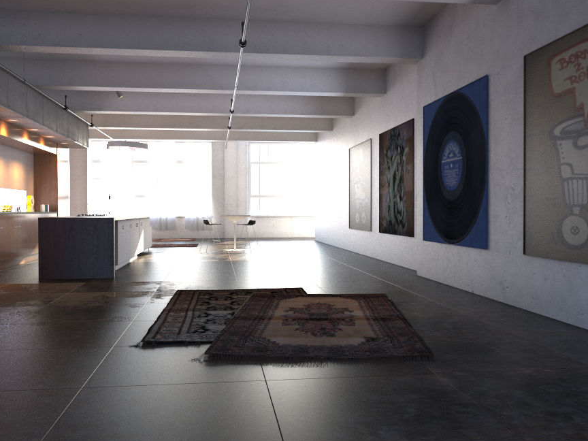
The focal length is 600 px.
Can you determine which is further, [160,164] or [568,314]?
[160,164]

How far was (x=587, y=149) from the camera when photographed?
529 cm

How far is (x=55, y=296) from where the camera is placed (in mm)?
7515

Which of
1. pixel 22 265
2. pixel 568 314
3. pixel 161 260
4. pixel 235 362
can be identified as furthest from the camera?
pixel 161 260

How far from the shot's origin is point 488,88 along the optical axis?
7.24 meters

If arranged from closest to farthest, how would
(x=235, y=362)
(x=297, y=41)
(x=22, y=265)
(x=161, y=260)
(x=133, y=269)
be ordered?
(x=235, y=362)
(x=297, y=41)
(x=133, y=269)
(x=22, y=265)
(x=161, y=260)

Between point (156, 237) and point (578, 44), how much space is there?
19.4 meters

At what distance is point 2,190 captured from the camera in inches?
518

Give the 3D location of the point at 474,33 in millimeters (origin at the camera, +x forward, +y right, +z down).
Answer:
(7627, 2292, -2381)

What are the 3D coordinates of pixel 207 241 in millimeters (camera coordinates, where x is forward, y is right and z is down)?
(20542, -2953, 729)

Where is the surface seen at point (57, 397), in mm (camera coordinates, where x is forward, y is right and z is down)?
(3433, -1341, 1006)

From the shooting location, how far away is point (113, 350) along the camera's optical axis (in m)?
4.58

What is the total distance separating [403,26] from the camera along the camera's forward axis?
949 cm

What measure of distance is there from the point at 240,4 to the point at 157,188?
15.3m

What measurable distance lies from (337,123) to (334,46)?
814 cm

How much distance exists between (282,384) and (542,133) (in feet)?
13.0

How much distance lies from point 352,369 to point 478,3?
16.2 ft

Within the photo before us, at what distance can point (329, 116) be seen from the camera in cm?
1533

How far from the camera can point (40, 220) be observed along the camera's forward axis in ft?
30.8

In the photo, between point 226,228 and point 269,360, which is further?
point 226,228

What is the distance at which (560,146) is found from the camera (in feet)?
18.7

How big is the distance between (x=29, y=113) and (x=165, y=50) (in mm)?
3475
